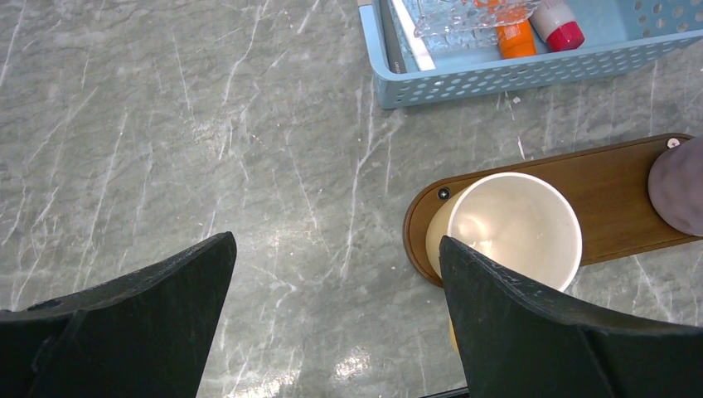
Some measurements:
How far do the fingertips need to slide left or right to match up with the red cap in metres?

Right by 0.208 m

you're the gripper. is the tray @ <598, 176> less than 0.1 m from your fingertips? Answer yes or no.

No

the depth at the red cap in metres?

0.333 m

